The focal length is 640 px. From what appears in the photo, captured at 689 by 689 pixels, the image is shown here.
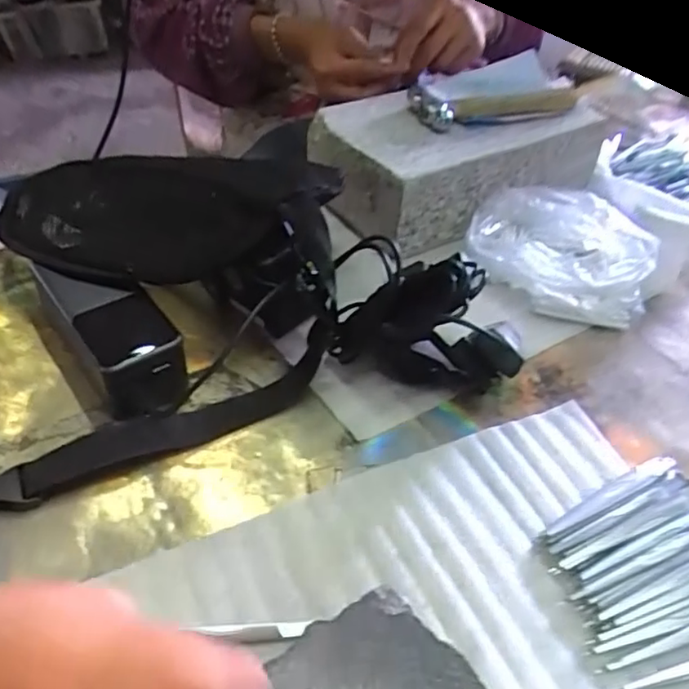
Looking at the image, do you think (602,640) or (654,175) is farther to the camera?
(654,175)

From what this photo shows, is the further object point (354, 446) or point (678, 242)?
point (678, 242)

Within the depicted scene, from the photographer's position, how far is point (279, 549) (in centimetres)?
34.6

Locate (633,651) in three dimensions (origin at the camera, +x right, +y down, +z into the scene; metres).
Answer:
(0.141, 0.150, 0.313)

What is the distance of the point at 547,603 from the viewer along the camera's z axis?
1.085ft

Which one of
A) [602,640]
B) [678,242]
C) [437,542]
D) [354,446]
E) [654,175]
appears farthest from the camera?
[654,175]

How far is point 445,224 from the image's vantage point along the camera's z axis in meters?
0.55

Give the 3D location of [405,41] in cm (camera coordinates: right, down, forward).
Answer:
(5.9, -29.7, 62.6)

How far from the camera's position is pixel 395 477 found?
0.38m

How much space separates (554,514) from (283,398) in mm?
181

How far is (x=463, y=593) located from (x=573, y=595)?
0.186 feet

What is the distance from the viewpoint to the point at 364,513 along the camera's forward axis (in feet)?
1.20

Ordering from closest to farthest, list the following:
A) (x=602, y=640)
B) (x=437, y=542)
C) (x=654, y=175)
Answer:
(x=602, y=640) → (x=437, y=542) → (x=654, y=175)

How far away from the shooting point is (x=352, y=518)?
362mm

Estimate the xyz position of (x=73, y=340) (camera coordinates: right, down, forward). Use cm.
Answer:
(-19.5, -0.3, 45.9)

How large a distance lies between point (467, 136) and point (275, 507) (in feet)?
1.15

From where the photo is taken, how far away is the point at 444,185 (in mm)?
516

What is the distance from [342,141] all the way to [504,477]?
29.9 cm

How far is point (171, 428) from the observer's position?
38.9 cm

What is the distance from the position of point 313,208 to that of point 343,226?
6.24 inches

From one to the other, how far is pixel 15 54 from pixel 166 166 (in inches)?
91.08

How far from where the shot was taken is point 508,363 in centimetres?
39.3

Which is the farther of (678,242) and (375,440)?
(678,242)
